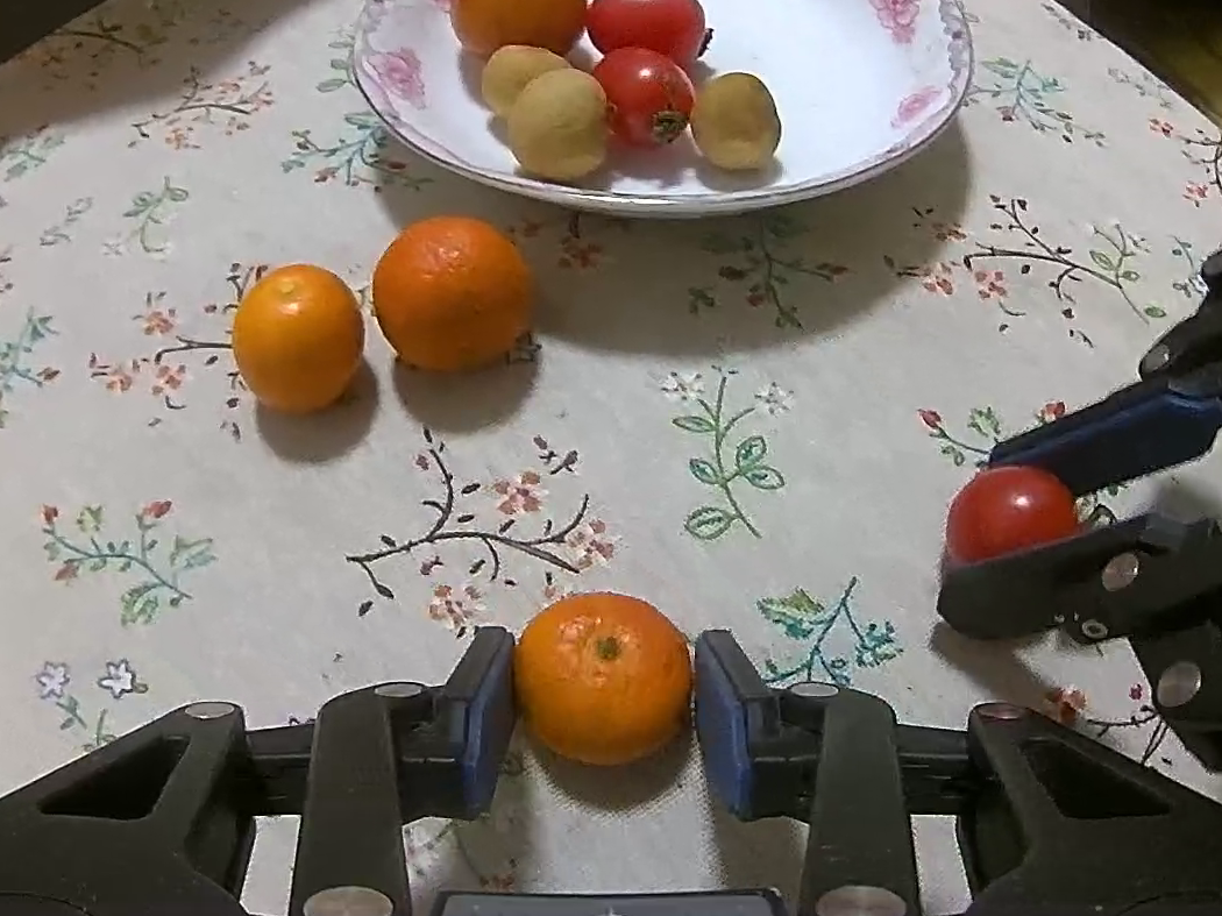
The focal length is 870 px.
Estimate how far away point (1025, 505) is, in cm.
15.5
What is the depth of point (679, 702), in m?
0.15
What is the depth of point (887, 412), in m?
0.20
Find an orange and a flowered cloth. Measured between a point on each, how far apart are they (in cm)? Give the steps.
Orange: at (603, 675), depth ≈ 14.5 cm
Flowered cloth: at (33, 481), depth ≈ 19.2 cm
Difference in the image plane ≈ 15.3 cm
Depth difference = 19.2 − 14.5 = 4.7 cm
Straight-line distance = √(difference in the image plane² + depth difference²) = √(15.3² + 4.7²) = 16.0 cm
